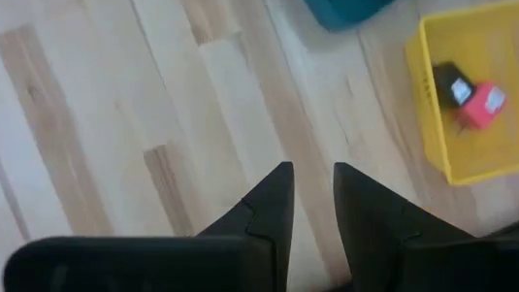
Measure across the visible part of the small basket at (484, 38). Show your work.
Actual size ≈ 15.5 cm
Edge pixels: (467, 9), (497, 176)
Size in pixels = √((497 - 467)² + (176 - 9)²) = 170 px
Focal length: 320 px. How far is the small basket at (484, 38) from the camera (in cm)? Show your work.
Distance from the camera = focal length × actual size / size in pixels = 320 × 15.5 / 170 = 29.2 cm
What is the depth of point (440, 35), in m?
0.310
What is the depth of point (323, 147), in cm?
32.9
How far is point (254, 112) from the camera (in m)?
0.322
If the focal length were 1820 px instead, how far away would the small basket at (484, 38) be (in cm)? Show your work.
Distance from the camera = focal length × actual size / size in pixels = 1820 × 15.5 / 170 = 165.9 cm
